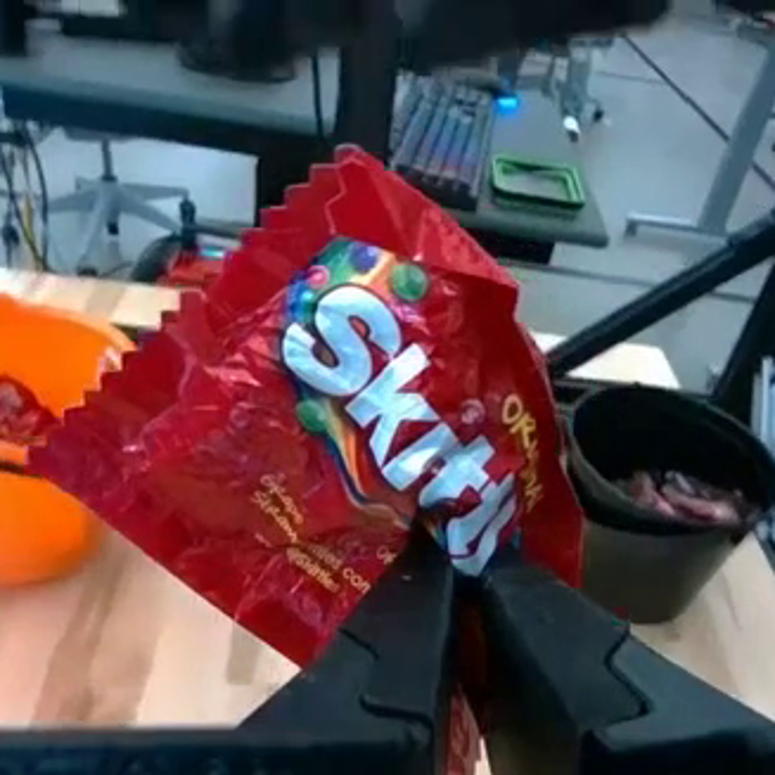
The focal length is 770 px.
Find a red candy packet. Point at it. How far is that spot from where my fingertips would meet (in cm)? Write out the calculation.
Where the fingertips would meet: at (462, 568), depth: about 11.0 cm
Red candy packet: at (323, 415), depth: about 10.1 cm
Forward = object depth - fingertip depth = 10.1 - 11.0 = -0.9 cm
Right of the fingertips: about -1.9 cm
Down from the fingertips: about -2.1 cm
Total distance = sqrt(forward^2 + right^2 + down^2) = sqrt((-0.9)^2 + (-1.9)^2 + (-2.1)^2) = 3.0 cm
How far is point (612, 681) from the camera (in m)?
0.065
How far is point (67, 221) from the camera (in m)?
2.672
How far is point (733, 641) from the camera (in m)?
0.540
